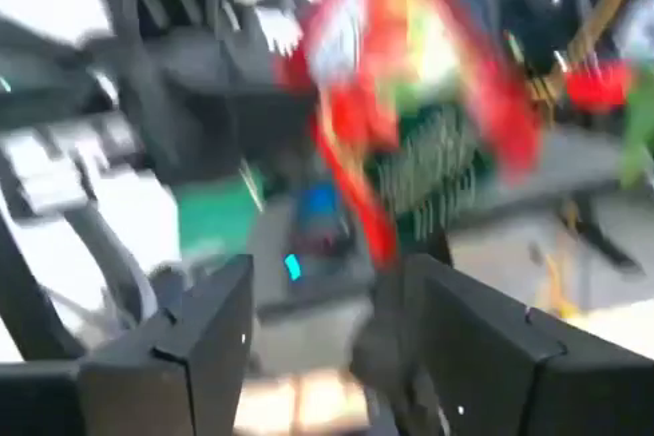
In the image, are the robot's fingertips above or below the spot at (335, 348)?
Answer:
The robot's fingertips appear above the spot at (335, 348) in the image.
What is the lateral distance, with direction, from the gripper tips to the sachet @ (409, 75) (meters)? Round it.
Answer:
0.02 m to the right, roughly.
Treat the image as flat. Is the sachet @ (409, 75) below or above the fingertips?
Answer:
In the image, the sachet @ (409, 75) is above the fingertips.
